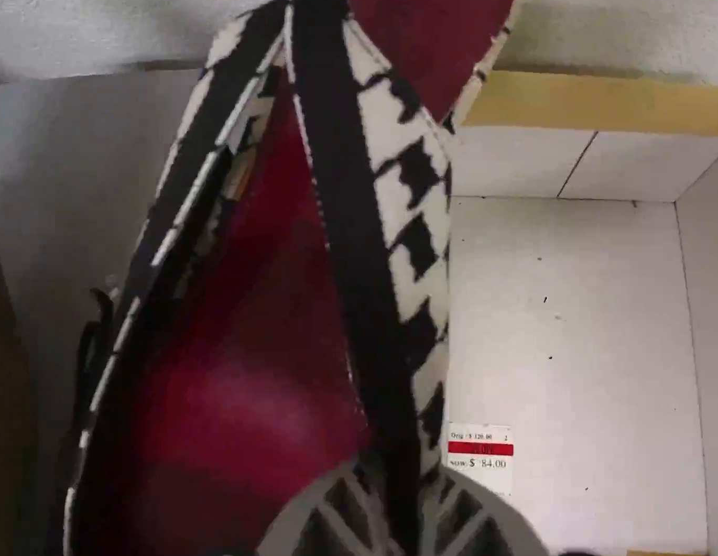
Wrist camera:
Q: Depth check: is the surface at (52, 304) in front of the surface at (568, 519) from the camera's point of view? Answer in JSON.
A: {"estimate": true}
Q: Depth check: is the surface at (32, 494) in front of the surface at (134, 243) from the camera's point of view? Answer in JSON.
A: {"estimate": true}
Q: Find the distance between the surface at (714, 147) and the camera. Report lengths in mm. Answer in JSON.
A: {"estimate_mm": 211}
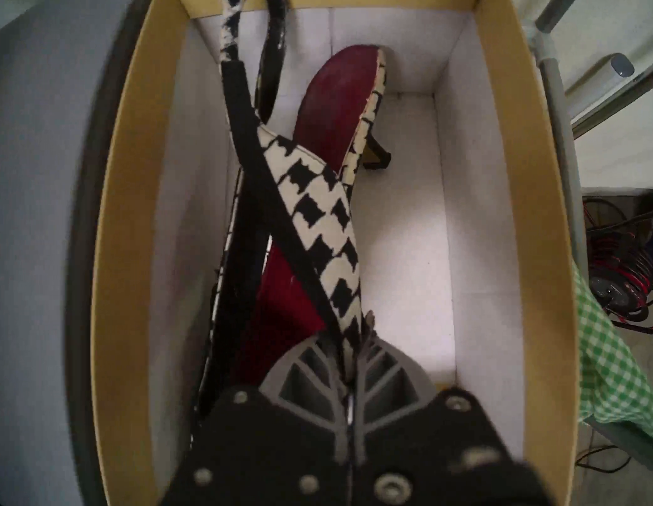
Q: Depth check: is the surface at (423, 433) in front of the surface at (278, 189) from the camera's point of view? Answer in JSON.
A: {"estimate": true}
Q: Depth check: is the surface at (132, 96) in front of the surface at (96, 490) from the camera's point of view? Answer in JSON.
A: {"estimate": false}
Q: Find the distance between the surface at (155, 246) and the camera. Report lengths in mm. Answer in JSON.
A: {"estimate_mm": 113}
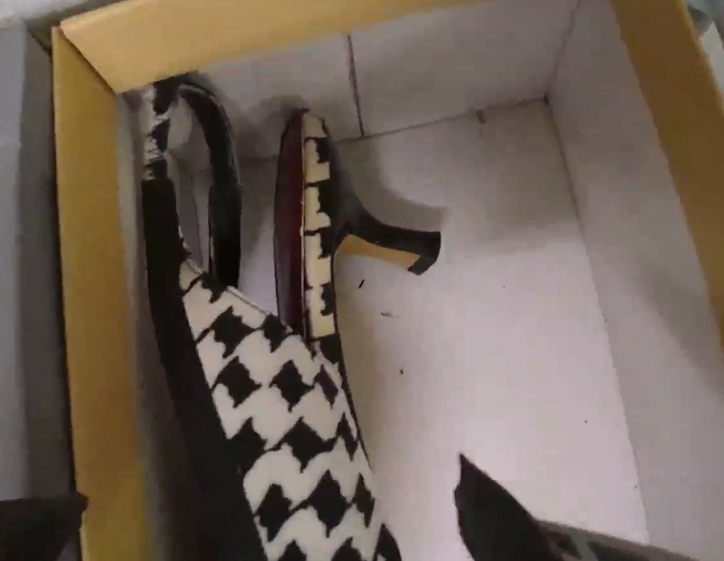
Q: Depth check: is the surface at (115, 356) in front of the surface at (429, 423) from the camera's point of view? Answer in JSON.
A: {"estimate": true}
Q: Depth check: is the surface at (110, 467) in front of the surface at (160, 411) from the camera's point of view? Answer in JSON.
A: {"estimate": true}
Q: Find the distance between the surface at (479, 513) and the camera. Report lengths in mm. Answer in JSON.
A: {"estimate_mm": 106}
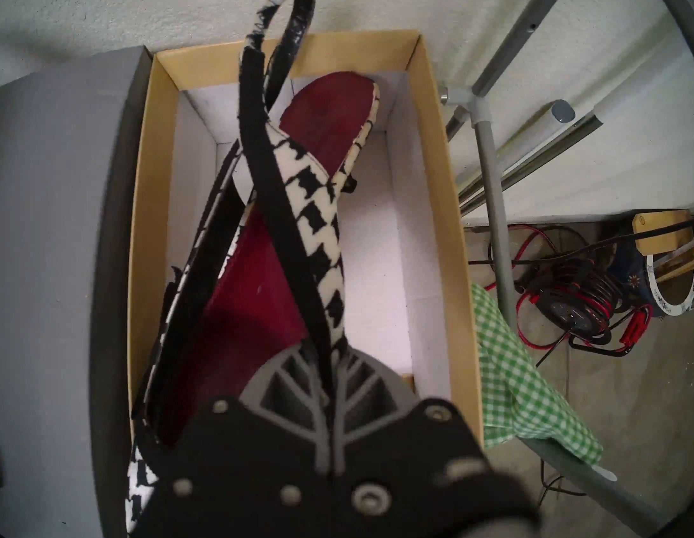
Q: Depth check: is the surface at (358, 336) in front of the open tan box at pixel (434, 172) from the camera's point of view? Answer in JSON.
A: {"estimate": false}
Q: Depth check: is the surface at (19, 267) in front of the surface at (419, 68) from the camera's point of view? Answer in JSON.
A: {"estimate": true}
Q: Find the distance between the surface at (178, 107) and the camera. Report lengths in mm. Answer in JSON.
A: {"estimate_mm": 160}
